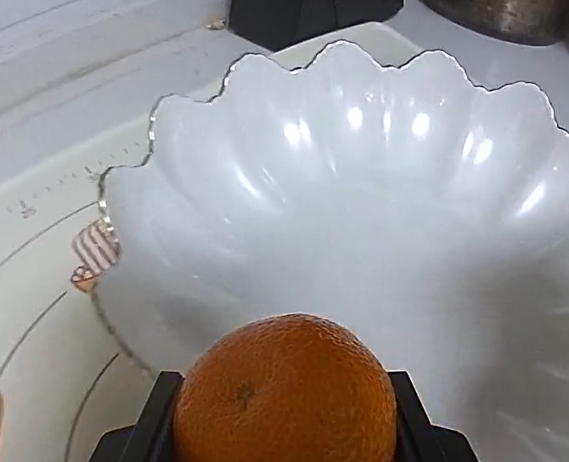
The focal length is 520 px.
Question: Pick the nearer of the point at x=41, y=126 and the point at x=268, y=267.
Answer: the point at x=268, y=267

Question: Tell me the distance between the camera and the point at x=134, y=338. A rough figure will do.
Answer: 176mm

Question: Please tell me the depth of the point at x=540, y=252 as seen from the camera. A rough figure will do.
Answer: 280mm

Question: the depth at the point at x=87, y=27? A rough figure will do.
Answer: 394mm

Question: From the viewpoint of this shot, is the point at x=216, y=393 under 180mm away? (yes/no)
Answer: yes

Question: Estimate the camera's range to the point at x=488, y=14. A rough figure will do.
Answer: 496mm

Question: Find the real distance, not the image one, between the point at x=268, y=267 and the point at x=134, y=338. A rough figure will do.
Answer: 105mm

